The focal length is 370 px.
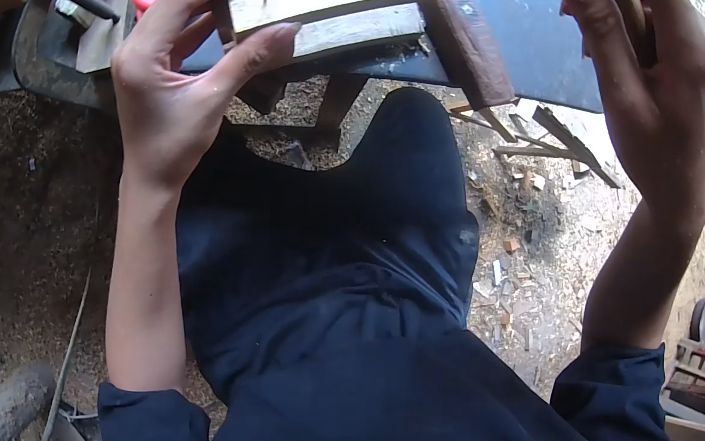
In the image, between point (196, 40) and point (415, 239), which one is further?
point (415, 239)

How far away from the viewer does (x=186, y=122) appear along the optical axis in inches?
7.38

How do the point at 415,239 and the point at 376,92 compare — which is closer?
the point at 415,239

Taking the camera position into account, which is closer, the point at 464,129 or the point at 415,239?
the point at 415,239

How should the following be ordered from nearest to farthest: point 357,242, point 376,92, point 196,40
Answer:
point 196,40
point 357,242
point 376,92

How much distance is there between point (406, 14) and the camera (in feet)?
0.84

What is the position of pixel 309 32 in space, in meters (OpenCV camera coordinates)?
(-0.031, -0.139, 0.246)

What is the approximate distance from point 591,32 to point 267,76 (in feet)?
1.68

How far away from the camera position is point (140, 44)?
15.3cm

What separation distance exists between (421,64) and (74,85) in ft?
0.92

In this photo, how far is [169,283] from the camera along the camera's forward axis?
263 millimetres

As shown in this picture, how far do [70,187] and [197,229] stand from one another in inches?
27.98

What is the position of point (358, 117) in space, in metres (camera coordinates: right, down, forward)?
(0.017, -0.277, 0.970)

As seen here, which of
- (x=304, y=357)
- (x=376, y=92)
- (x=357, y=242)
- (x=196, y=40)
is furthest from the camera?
(x=376, y=92)

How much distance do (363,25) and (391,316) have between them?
315 millimetres

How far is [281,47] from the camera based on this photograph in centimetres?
19.7

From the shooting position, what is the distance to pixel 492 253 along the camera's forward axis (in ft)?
3.64

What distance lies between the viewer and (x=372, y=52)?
0.893ft

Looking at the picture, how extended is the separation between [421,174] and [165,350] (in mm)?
392

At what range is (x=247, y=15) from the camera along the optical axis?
0.575 ft

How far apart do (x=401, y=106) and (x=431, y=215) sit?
20.1 centimetres

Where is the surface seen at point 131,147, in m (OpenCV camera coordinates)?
(-0.134, -0.043, 0.191)

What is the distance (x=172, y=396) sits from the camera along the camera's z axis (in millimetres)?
272
